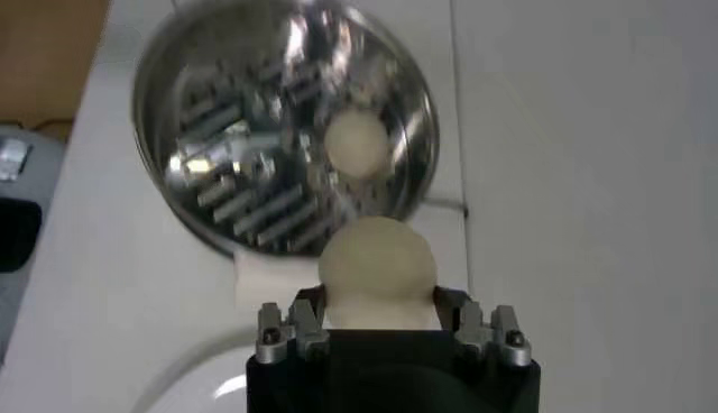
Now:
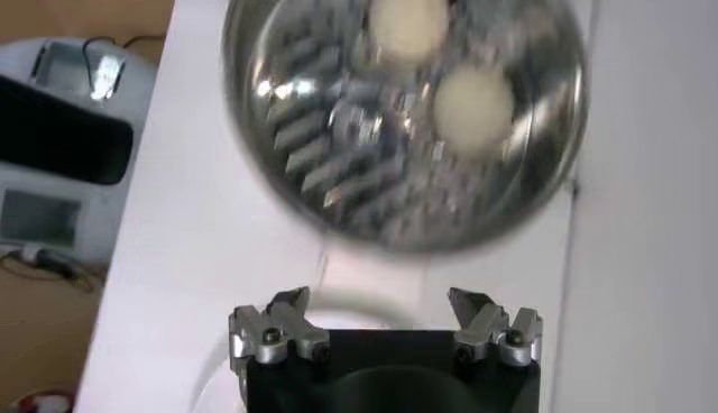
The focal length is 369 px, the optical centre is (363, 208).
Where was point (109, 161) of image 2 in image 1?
[5, 247]
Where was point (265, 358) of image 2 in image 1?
on the gripper
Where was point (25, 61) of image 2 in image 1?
out of view
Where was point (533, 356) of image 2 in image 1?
on the gripper
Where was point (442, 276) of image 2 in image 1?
hidden
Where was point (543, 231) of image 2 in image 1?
hidden
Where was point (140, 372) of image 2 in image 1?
out of view
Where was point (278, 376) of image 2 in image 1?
on the gripper
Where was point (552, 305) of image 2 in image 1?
hidden
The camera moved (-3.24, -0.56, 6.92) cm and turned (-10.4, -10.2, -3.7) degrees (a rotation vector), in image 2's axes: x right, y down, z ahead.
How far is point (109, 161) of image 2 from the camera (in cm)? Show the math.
In image 1: (5, 247)
Lens distortion: small
With the camera's turn undone = (5, 247) rotated by (10.4, 10.2, 3.7) degrees = (115, 161)
Parallax in x = 115 - 109 = 6 px, too small to triangulate
Estimated depth: about 89.6 cm
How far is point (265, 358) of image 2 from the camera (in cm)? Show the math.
In image 1: it moves with the camera, so can't triangulate
Estimated depth: about 14.0 cm
